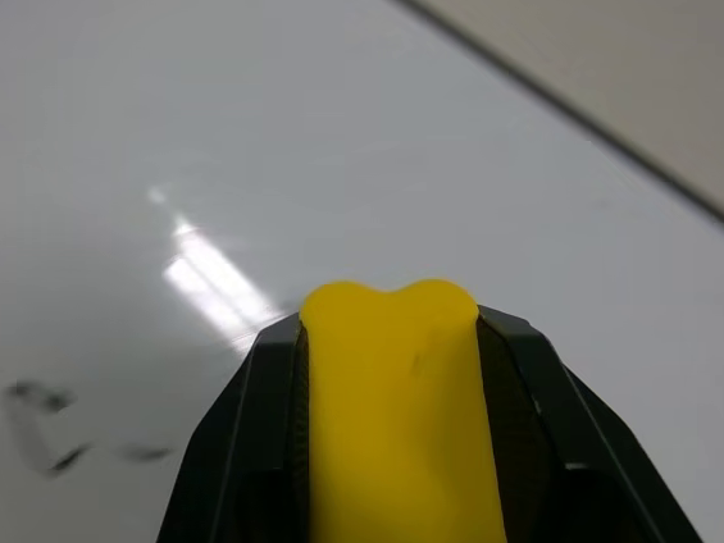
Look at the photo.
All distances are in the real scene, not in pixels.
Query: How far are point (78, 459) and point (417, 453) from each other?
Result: approximately 0.074 m
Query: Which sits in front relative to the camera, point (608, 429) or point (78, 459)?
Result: point (608, 429)
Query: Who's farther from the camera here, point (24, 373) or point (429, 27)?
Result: point (429, 27)
